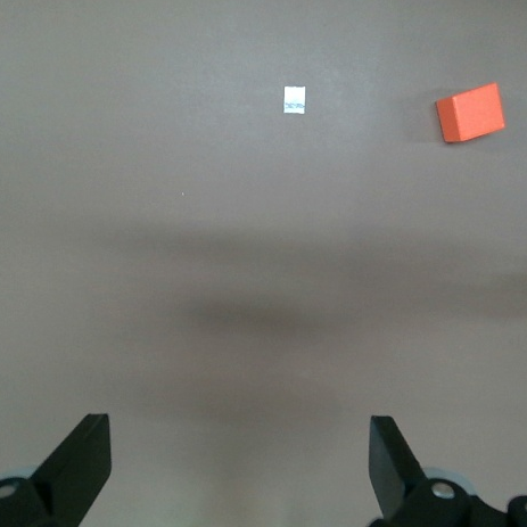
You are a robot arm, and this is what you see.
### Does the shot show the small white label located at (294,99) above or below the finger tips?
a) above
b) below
a) above

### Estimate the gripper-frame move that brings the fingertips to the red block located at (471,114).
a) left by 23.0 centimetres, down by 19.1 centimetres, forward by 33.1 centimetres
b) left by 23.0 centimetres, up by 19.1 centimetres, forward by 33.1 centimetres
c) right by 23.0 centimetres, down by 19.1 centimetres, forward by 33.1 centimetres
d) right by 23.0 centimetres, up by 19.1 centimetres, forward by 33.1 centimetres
d) right by 23.0 centimetres, up by 19.1 centimetres, forward by 33.1 centimetres

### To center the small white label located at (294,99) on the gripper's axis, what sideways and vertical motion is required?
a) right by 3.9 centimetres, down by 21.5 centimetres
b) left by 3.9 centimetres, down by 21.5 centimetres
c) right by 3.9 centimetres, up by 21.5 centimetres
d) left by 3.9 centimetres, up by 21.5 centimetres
c) right by 3.9 centimetres, up by 21.5 centimetres

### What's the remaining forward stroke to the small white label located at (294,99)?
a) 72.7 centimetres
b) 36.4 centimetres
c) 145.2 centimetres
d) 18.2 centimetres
b) 36.4 centimetres

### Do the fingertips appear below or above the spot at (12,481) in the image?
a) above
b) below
a) above

